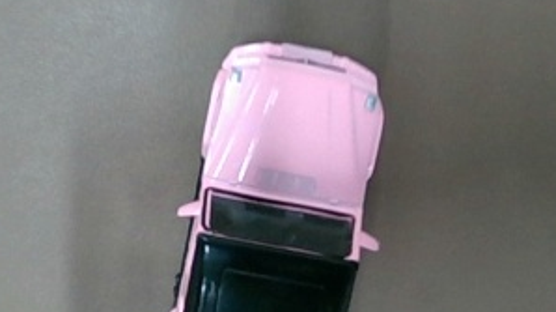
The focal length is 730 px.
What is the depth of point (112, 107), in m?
0.233
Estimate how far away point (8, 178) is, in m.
0.235
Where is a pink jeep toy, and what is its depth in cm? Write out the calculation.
Pixel: (291, 135)
Opposite edges: (185, 253), (347, 297)
Size in the image = sqrt((347 - 185)**2 + (297 - 253)**2) = 168 px
Physical size ~ 4.3 cm
Depth = focal length * physical size / size in the image = 730 * 4.3 / 168 = 18.7 cm
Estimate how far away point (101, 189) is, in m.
0.235
